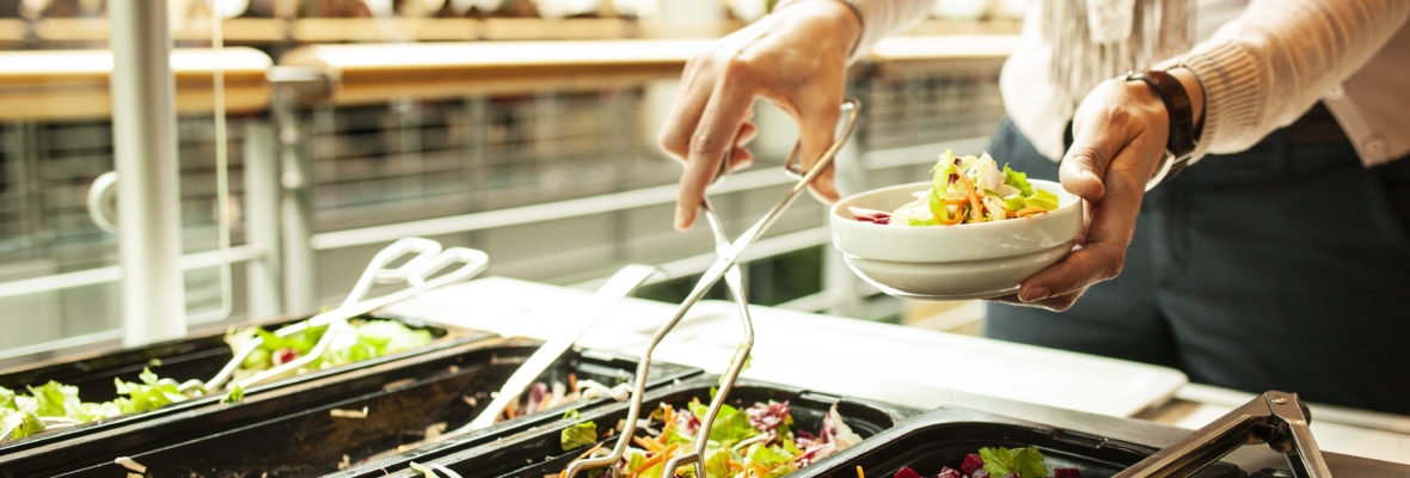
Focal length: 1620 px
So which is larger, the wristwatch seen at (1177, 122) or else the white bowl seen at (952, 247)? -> white bowl
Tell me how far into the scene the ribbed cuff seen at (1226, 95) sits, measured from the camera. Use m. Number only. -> 1.111
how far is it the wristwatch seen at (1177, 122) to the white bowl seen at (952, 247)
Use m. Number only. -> 0.243
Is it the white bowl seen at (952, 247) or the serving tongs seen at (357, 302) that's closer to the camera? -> white bowl
